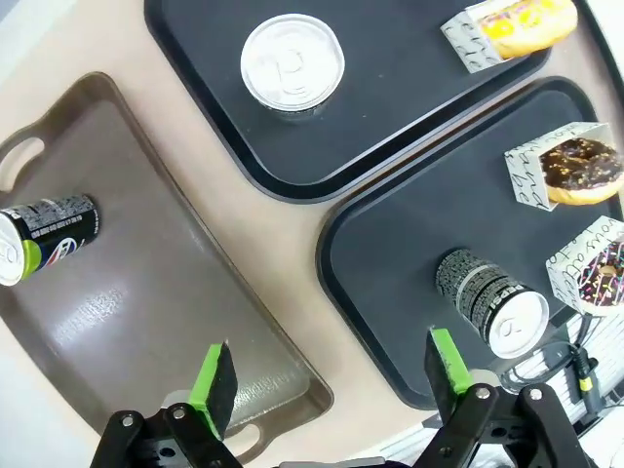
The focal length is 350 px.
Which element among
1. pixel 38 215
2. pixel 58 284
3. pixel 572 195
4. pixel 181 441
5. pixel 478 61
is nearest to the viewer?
pixel 181 441

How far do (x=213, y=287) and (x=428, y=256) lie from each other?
0.199 meters

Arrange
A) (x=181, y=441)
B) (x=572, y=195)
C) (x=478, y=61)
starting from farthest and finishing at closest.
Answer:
(x=478, y=61)
(x=572, y=195)
(x=181, y=441)

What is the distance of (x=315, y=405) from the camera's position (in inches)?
13.17

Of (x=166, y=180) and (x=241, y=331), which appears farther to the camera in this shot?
(x=241, y=331)

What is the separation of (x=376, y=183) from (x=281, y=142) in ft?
0.285

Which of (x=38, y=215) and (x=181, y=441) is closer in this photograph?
(x=181, y=441)

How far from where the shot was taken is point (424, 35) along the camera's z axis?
26.1 cm

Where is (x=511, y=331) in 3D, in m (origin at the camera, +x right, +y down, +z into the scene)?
(0.136, 0.063, 0.210)

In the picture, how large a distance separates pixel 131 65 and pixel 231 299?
233 millimetres

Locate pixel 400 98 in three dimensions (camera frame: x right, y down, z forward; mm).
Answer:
(74, -118, 276)

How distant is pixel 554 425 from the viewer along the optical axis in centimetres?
6.8

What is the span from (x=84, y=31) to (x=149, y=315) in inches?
11.28

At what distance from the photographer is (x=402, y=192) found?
297 mm

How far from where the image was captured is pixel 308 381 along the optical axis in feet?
1.121

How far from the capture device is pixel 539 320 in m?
0.210

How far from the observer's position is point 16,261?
6.89 inches

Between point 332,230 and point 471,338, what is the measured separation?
19.5 cm

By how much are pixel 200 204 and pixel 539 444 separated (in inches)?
11.27

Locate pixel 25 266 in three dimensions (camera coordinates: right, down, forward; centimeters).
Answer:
(-18.9, 1.8, 17.9)

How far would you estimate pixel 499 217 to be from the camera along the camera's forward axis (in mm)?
308

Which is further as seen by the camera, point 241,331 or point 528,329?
point 241,331

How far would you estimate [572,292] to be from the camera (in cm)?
28.9
